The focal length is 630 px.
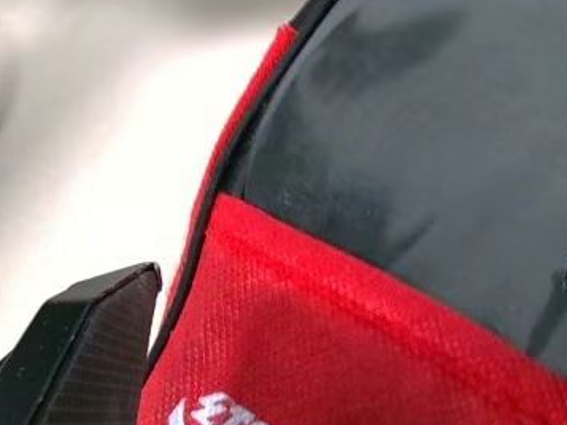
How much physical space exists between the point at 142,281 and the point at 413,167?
0.060 m

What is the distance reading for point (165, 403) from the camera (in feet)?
0.387

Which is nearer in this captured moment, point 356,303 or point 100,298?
point 100,298

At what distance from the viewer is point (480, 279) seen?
0.112 meters

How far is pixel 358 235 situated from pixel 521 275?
0.032m

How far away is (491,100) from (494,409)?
6.3cm

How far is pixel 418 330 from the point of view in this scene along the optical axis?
10.6 cm

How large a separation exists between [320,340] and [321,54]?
7.0 cm

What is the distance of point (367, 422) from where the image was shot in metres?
0.104

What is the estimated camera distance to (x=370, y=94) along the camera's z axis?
139 mm

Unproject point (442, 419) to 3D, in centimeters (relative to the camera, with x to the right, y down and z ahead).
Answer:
(2.6, 3.4, 10.0)

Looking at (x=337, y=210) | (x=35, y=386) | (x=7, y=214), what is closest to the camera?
(x=35, y=386)

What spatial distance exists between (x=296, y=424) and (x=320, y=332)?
1.7 cm

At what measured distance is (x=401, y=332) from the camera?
107 mm

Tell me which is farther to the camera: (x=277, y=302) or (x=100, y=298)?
(x=277, y=302)

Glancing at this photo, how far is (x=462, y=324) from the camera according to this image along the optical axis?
0.104 meters

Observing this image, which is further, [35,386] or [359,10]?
[359,10]

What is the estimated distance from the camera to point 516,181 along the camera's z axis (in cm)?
11.8

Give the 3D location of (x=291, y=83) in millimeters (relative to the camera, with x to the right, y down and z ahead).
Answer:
(2, -31, 150)

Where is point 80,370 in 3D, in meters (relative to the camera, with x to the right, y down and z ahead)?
(-0.023, 0.018, 0.071)

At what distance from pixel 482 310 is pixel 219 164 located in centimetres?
6.7

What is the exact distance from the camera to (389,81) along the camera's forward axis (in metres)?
0.139

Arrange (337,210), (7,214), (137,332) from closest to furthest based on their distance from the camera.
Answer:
(137,332) → (337,210) → (7,214)
